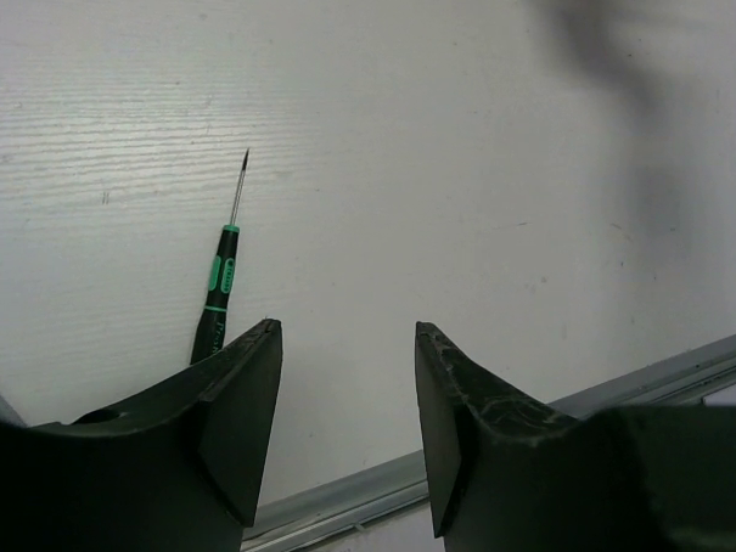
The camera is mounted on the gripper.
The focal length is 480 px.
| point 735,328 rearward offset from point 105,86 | 276 mm |
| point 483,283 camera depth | 376 mm |
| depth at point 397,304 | 343 mm |
